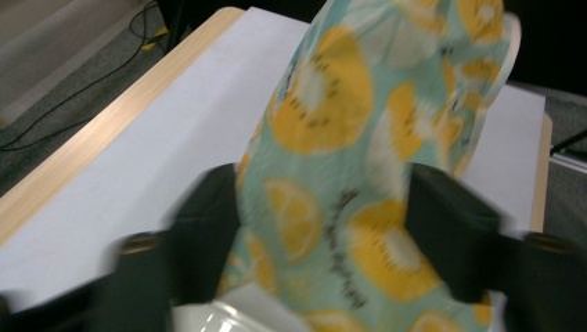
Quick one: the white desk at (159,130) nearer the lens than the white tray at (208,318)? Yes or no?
No
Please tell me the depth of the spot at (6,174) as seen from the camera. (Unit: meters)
1.079 meters or so.
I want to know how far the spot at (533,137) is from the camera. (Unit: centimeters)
Roughly 39.7 centimeters.
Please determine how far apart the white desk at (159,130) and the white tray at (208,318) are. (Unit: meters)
approx 0.244 meters
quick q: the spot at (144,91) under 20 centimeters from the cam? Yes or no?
No
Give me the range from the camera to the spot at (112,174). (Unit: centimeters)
36.2 centimeters, roughly.
